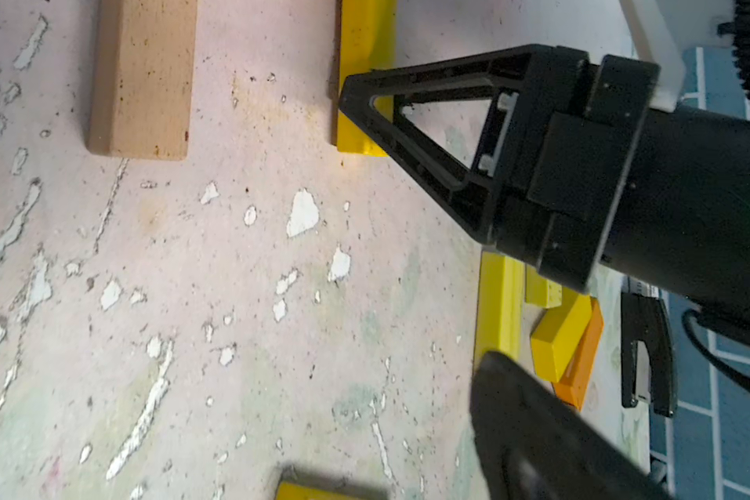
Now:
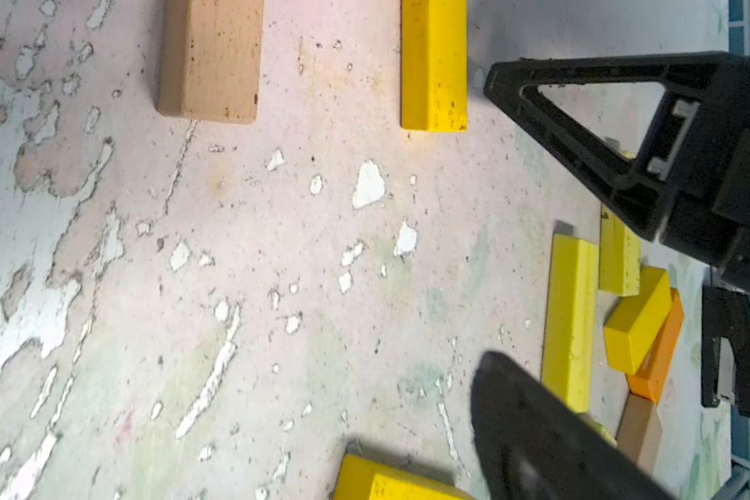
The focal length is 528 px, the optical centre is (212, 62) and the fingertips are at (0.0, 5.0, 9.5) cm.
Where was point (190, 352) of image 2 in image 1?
[121, 391]
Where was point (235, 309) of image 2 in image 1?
[168, 345]
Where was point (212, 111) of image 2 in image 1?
[141, 150]
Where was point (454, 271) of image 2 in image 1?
[387, 293]
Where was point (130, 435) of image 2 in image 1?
[57, 481]
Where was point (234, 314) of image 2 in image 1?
[167, 350]
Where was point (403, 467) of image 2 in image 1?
[337, 489]
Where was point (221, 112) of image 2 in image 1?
[150, 150]
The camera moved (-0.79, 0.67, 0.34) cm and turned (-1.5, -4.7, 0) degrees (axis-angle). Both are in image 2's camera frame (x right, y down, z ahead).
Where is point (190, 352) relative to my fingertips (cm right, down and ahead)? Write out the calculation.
Same point in image 1: (121, 391)
Lens distortion: small
Corrected for the turn = (121, 391) rotated by (1.5, 4.7, 0) degrees = (166, 369)
Parallax in x = 166 - 190 = -24 px
Pixels from centre = 166 - 212 = -46 px
Depth = (focal length · move right - pixels from centre · move ahead) / parallax = (528 · (-0.79) - (-46) · 0.34) / (-24) = (-417.12 - (-15.64)) / (-24) = -401.48 / (-24) = 16.7 cm
Right of the camera ≈ -0.7 cm
Down from the camera ≈ 8.5 cm
From the fingertips = (right, down, depth) - fingertips = (-0.7, 8.5, 16.7) - (0.0, 5.0, 9.5) = (-0.7, 3.5, 7.2) cm
If I closed now, would that point be between the fingertips? no
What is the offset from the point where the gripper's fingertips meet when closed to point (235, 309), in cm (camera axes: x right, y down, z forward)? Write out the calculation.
Same point in image 1: (168, 345)
Lens distortion: small
Corrected for the turn = (168, 345) rotated by (1.5, 4.7, 0) degrees = (212, 327)
Parallax in x = 212 - 235 = -23 px
Pixels from centre = 212 - 212 = 0 px
Depth = (focal length · move right - pixels from centre · move ahead) / parallax = (528 · (-0.79) - 0 · 0.34) / (-23) = (-417.12 - 0) / (-23) = -417.12 / (-23) = 18.1 cm
Right of the camera ≈ 0.8 cm
Down from the camera ≈ 7.9 cm
From the fingertips = (right, down, depth) - fingertips = (0.8, 7.9, 18.1) - (0.0, 5.0, 9.5) = (0.8, 2.9, 8.6) cm
If I closed now, would that point be between the fingertips? no
